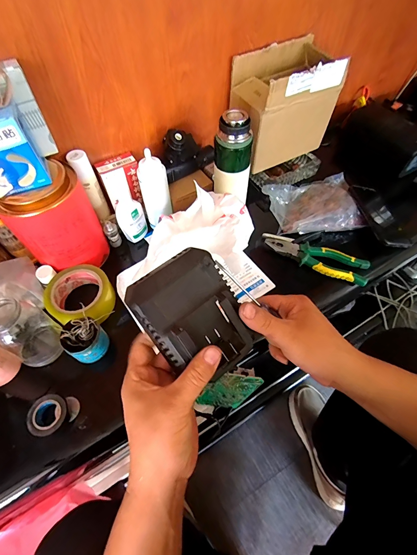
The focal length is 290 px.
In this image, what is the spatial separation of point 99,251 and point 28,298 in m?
0.141

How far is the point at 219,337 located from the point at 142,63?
0.453m

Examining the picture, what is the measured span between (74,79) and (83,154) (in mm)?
106

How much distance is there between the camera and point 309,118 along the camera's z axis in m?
0.588

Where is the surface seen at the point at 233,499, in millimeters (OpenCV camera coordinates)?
(59, 528, 681)

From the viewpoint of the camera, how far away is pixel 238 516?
66.1 cm

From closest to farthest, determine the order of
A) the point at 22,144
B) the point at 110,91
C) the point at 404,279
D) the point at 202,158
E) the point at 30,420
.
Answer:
1. the point at 22,144
2. the point at 30,420
3. the point at 110,91
4. the point at 202,158
5. the point at 404,279

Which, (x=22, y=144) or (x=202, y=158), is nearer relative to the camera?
(x=22, y=144)

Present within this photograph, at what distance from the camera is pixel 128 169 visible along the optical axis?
531 millimetres

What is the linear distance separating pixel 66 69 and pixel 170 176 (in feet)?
0.741

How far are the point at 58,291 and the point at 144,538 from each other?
0.388 metres

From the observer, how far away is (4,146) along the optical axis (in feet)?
1.139

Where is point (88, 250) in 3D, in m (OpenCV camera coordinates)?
(-0.212, -0.048, 0.506)

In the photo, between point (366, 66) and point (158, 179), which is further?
point (366, 66)

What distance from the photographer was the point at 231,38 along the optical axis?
50.2 cm

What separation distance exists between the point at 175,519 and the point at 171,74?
1.991 ft

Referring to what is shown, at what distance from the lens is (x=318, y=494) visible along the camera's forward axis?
2.224 feet

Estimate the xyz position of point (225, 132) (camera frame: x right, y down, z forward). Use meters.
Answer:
(0.027, -0.231, 0.456)

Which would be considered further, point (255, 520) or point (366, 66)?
point (366, 66)

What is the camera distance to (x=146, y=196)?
1.745 feet

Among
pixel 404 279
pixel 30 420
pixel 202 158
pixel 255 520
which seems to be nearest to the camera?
pixel 30 420

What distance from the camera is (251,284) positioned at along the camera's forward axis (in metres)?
0.523

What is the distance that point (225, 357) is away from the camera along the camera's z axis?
0.275 meters
